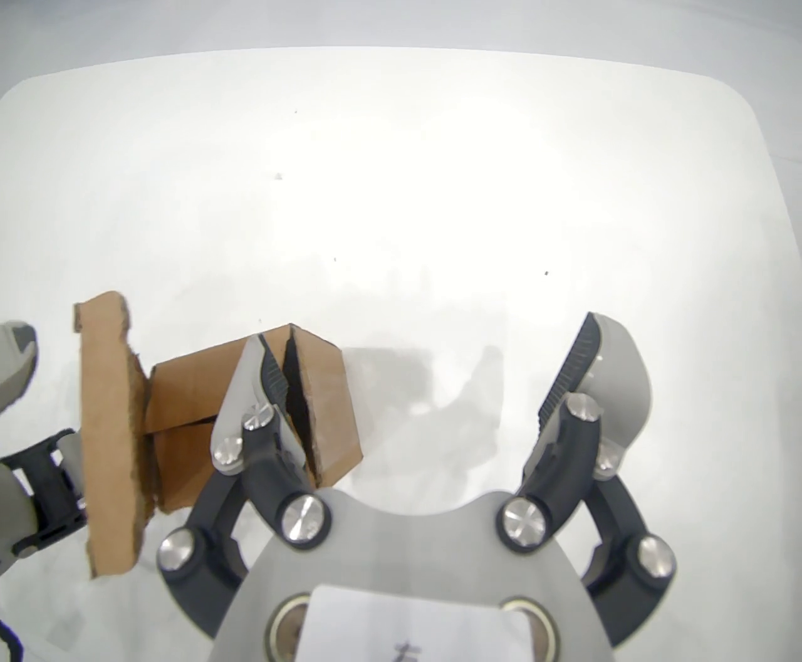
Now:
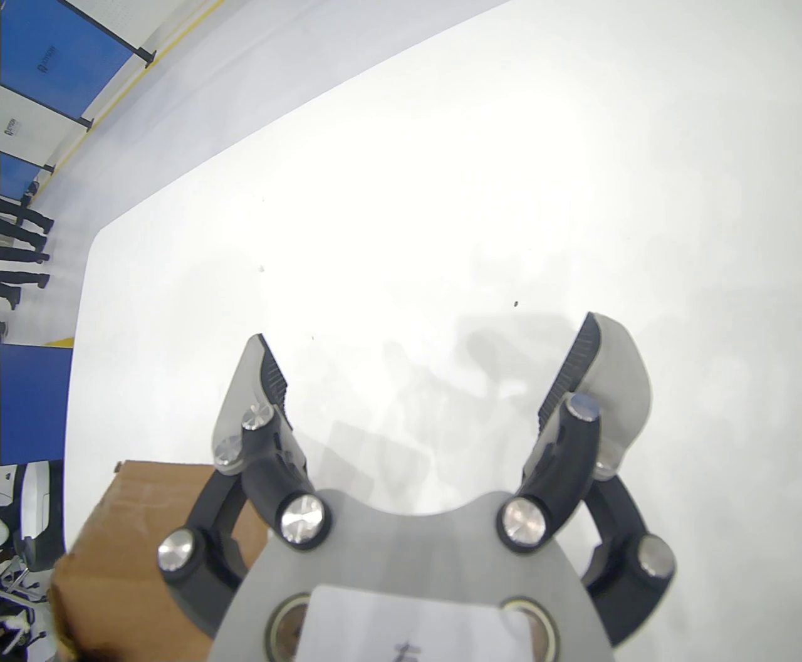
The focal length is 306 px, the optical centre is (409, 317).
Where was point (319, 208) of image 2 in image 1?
[369, 142]
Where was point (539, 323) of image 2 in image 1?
[566, 292]
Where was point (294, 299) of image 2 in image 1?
[321, 218]
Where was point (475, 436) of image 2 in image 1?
[501, 372]
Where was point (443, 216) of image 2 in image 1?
[498, 190]
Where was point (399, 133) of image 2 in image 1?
[466, 110]
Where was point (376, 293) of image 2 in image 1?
[421, 235]
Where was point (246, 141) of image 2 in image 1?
[286, 50]
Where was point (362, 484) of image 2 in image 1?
[374, 409]
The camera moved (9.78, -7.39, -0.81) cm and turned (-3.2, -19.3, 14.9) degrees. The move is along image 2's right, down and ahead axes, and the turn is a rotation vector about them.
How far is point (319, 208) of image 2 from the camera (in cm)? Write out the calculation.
Match in image 1: (369, 142)
Lens distortion: small
Without the rotation = (369, 142) rotated by (3.2, 19.3, -14.9) degrees = (425, 124)
Shift in x = 425 - 319 = 106 px
Pixels from centre = 425 - 409 = 16 px
Depth = (focal length × move right - pixels from centre × move ahead) / shift = (306 × 9.78 - 16 × (-0.81)) / 106 = (2992.68 - (-12.96)) / 106 = 3005.64 / 106 = 28.4 cm
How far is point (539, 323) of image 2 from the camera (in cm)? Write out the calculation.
Match in image 1: (566, 292)
Lens distortion: small
Without the rotation = (566, 292) rotated by (3.2, 19.3, -14.9) degrees = (713, 198)
Shift in x = 713 - 539 = 174 px
Pixels from centre = 713 - 409 = 304 px
Depth = (focal length × move right - pixels from centre × move ahead) / shift = (306 × 9.78 - 304 × (-0.81)) / 174 = (2992.68 - (-246.24)) / 174 = 3238.92 / 174 = 18.6 cm
